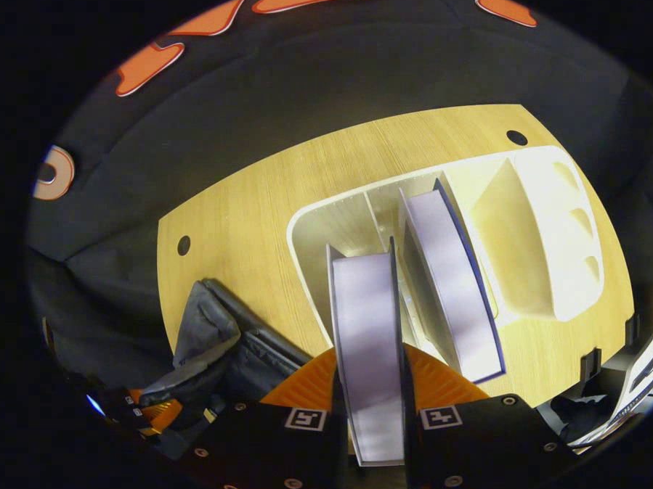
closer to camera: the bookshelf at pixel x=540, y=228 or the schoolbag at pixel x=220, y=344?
When the bookshelf at pixel x=540, y=228 and the schoolbag at pixel x=220, y=344 are compared by distance to the camera, the closer is the bookshelf.
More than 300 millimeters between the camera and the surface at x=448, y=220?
no
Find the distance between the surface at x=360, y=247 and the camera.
Relative to the camera, the surface at x=360, y=247 sits at a depth of 370 millimeters.
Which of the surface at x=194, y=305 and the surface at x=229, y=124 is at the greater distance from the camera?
As for the surface at x=194, y=305 and the surface at x=229, y=124, the farther away is the surface at x=194, y=305.
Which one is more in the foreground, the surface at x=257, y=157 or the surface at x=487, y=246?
Looking at the surface at x=257, y=157 and the surface at x=487, y=246, the camera sits closer to the surface at x=487, y=246.
